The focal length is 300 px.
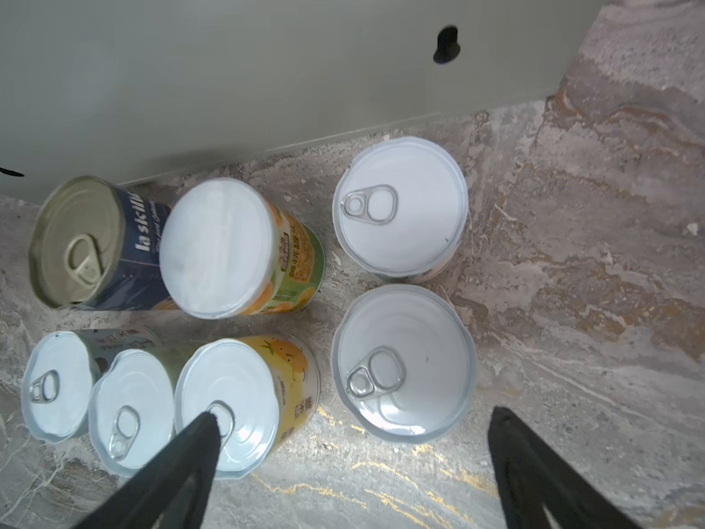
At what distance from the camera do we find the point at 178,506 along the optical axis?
0.075 m

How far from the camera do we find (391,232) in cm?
16.4

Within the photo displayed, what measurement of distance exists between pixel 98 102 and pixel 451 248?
0.234m

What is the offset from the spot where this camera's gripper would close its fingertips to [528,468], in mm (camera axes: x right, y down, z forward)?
(47, -1, -20)

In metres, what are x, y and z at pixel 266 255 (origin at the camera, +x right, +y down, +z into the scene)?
(-0.045, -0.005, 0.155)

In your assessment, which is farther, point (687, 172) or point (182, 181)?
point (182, 181)

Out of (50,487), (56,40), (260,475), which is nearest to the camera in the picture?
(56,40)

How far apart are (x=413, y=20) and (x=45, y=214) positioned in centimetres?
23.6

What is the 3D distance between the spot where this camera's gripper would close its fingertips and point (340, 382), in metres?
0.067

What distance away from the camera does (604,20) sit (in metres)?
0.203

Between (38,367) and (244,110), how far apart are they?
24.5 cm

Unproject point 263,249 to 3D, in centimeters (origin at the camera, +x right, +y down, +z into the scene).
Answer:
(-4.7, -0.7, 15.4)

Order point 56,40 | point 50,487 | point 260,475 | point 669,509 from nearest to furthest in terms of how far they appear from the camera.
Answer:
point 56,40 < point 669,509 < point 260,475 < point 50,487

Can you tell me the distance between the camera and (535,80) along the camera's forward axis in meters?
0.189

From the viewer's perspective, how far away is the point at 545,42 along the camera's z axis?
161 mm

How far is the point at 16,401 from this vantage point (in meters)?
0.317

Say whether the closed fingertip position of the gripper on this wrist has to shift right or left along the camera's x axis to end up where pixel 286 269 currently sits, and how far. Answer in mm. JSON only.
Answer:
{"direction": "left", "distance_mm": 38}

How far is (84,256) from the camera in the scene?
162 mm

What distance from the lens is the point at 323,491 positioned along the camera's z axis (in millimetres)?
216

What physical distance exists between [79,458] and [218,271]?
282 mm

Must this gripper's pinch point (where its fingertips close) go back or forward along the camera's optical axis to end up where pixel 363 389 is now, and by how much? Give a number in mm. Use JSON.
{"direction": "forward", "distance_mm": 63}

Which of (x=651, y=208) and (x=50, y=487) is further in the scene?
(x=50, y=487)

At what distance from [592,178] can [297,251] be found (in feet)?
0.646

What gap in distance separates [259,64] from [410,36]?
0.084 m

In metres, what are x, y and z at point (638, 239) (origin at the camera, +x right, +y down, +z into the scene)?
(0.175, -0.015, 0.183)

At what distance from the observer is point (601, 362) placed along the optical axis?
18.1cm

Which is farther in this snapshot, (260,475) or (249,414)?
(260,475)
